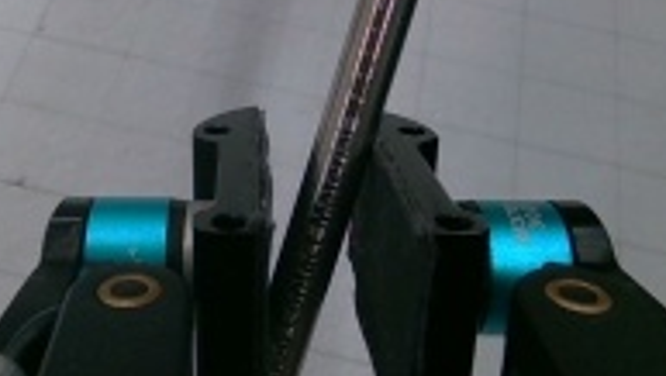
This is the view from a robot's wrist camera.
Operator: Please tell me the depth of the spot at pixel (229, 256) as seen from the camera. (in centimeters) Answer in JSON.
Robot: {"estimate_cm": 7}
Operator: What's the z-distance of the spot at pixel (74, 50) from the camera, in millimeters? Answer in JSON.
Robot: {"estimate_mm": 175}
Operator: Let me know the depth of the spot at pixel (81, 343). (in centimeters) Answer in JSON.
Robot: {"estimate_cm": 6}
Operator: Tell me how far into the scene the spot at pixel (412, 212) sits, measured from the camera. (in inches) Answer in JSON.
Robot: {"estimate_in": 3}
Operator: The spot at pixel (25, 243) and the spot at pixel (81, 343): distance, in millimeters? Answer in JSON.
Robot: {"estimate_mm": 104}
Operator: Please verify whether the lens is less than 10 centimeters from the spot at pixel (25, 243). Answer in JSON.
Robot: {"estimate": false}
